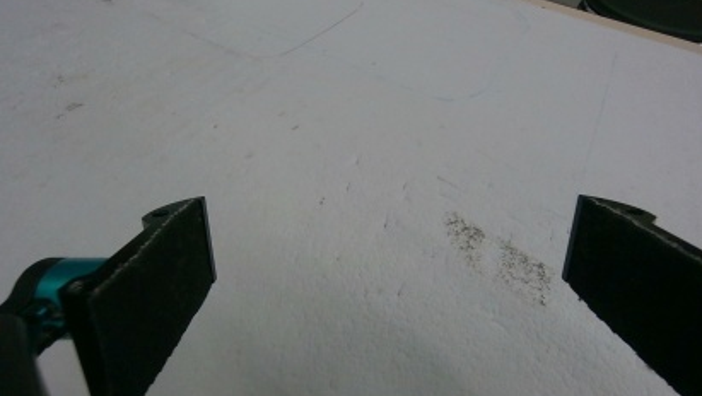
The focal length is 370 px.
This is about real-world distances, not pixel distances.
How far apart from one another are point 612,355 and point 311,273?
0.387ft

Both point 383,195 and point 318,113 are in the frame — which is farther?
point 318,113

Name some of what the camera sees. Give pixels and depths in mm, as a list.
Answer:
- sheet (328, 120): 215 mm

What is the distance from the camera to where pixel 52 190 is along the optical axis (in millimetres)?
169

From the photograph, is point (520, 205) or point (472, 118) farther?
point (472, 118)

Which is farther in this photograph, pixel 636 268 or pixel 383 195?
pixel 383 195

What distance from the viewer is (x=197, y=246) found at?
3.42 inches

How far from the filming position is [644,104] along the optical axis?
0.826ft

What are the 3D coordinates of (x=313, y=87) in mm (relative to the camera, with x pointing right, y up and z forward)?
(-24, 70, 236)

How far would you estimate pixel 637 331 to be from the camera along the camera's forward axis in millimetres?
77

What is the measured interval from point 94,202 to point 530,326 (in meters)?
0.193

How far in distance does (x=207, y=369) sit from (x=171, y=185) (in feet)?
0.295

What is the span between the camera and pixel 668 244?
7.0cm

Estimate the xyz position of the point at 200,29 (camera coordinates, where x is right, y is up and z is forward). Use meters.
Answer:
(-0.112, 0.126, 0.274)

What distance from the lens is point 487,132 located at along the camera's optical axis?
21.9 centimetres

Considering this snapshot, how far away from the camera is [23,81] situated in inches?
8.62

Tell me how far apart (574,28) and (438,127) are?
0.679 ft

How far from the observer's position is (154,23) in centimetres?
27.7
